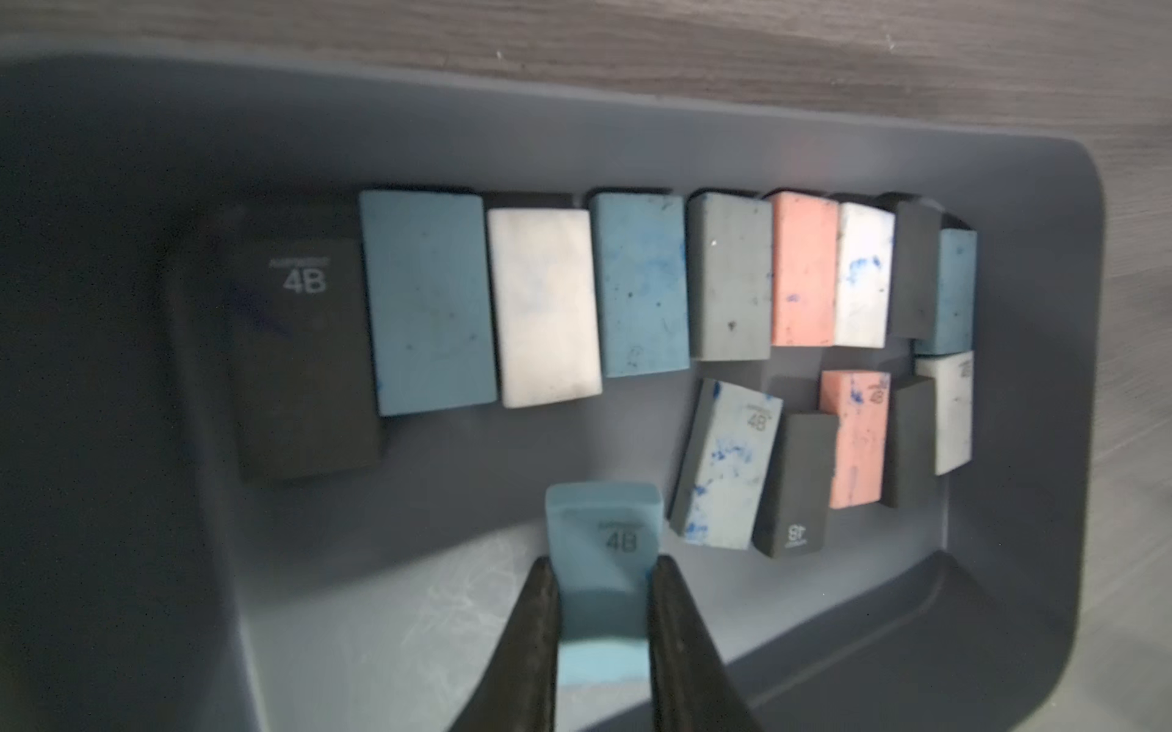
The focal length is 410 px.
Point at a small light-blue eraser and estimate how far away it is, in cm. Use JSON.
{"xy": [604, 520], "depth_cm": 8.0}
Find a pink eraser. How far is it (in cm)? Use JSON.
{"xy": [852, 394], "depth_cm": 14.0}
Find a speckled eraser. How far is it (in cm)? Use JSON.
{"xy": [734, 425], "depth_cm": 12.2}
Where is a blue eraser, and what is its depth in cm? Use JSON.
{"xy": [425, 247], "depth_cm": 8.8}
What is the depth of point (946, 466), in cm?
16.6
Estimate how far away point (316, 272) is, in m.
0.081
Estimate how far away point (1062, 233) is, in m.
0.145
